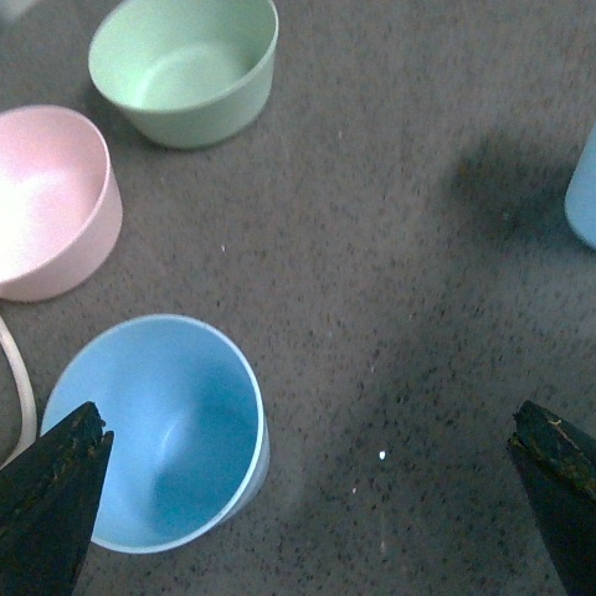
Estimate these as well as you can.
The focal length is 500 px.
Q1. Which 3D move takes the pink bowl at pixel (16, 214) to the green bowl at pixel (183, 65), stated as camera left/right, up/down and forward/back distances? In cm, please.
A1. right: 10.3; up: 11.3; forward: 3.4

Q2. When the blue cup at pixel (171, 385) is moved over to the green bowl at pixel (183, 65), does it end up farther from the camera or closer to it?
A2. farther

Q3. In the picture, is the pink bowl at pixel (16, 214) further left or further right than the blue cup at pixel (171, 385)?
A3. left

Q4. To head to the blue cup at pixel (171, 385), should the green bowl at pixel (183, 65) move down or up in the image?
A4. down

